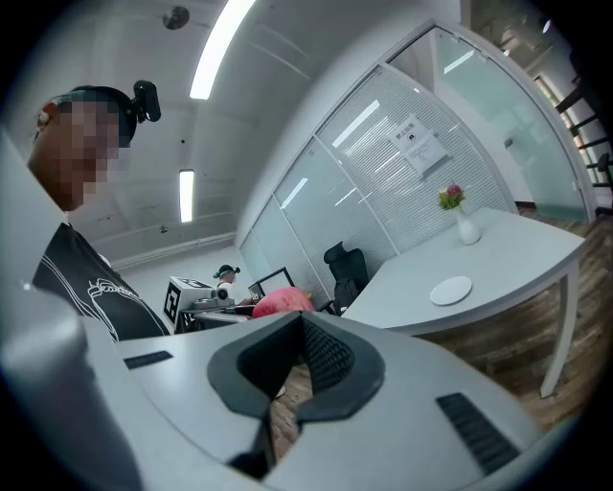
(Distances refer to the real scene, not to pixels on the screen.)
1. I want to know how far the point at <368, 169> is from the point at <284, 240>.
Approx. 162 centimetres
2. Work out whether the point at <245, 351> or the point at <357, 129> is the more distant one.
The point at <357, 129>
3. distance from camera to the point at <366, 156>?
Approx. 125 centimetres
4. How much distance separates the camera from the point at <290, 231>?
Approx. 224 centimetres
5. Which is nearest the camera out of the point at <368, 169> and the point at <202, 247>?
The point at <368, 169>
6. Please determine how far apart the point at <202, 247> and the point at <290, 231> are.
Approx. 289 centimetres
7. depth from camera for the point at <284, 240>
Approx. 238 centimetres
